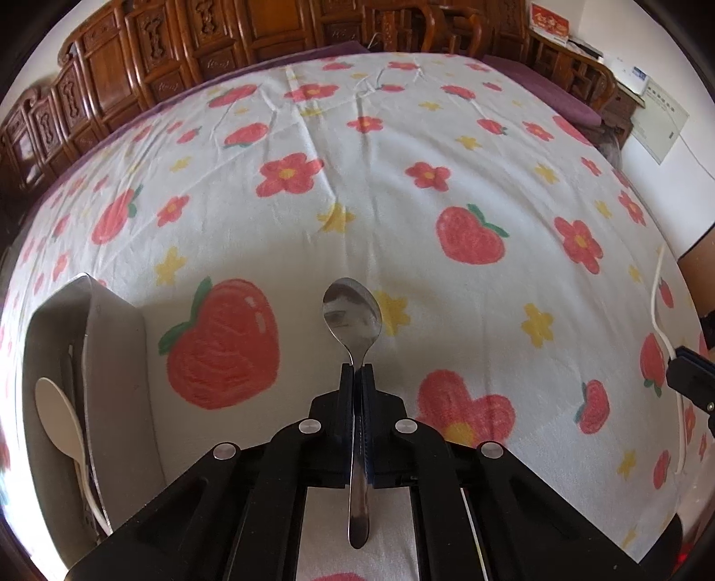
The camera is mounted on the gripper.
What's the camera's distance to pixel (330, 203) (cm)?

18.0 centimeters.

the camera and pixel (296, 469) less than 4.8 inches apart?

Yep.

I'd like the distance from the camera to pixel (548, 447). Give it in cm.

11.0 centimeters.

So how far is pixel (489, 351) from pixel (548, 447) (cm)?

6.9 centimeters.

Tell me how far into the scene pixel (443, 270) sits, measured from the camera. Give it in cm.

15.6 centimeters.

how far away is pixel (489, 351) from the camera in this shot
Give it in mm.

136 millimeters.

